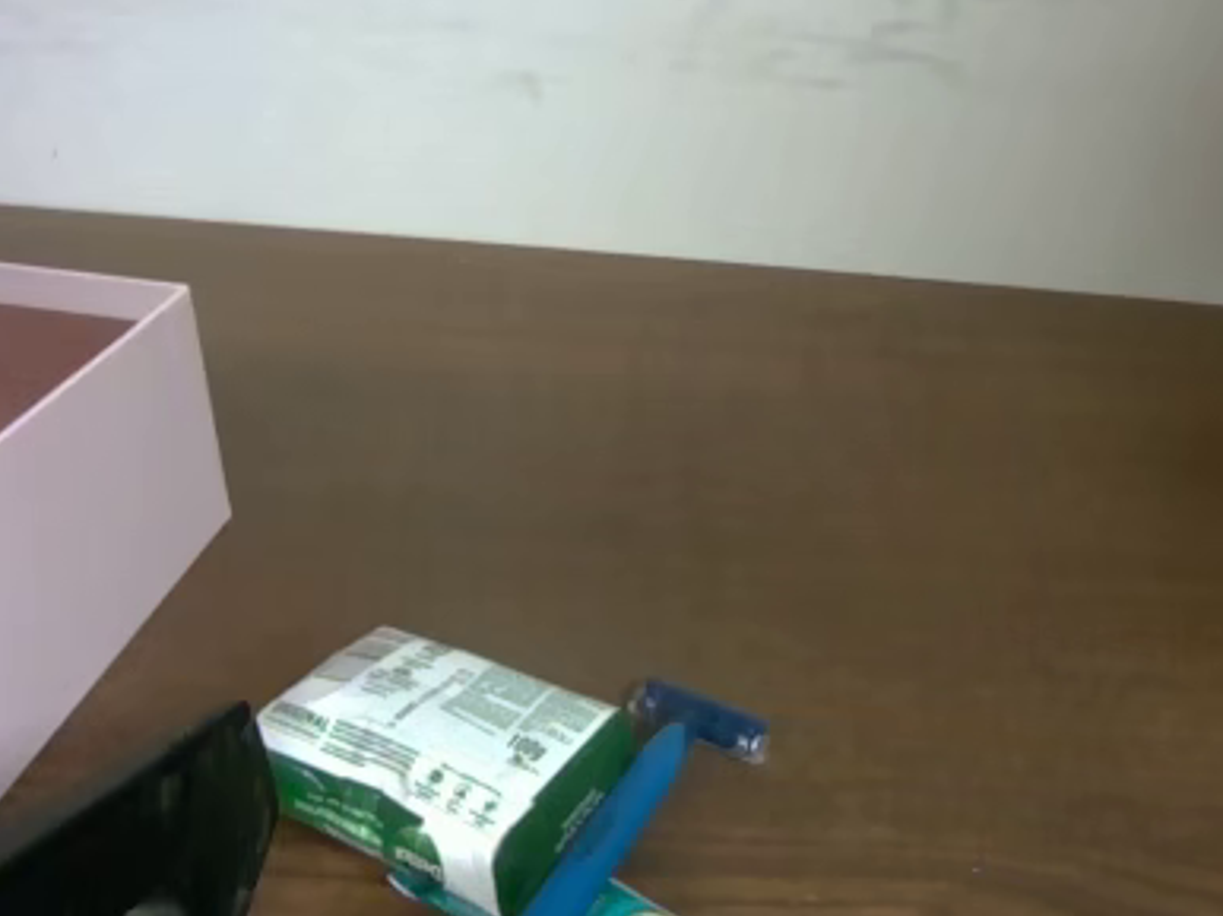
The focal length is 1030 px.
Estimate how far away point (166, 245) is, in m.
0.56
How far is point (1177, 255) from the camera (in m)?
0.64
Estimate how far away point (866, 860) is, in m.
0.28
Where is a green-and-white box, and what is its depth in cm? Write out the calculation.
Pixel: (448, 762)
Opposite edges: (383, 858), (483, 660)
Size in the image = sqrt((483 - 383)^2 + (858 - 660)^2) = 222 px
Actual size: about 5.4 cm
Depth = focal length * actual size / size in the image = 1030 * 5.4 / 222 = 25.1 cm
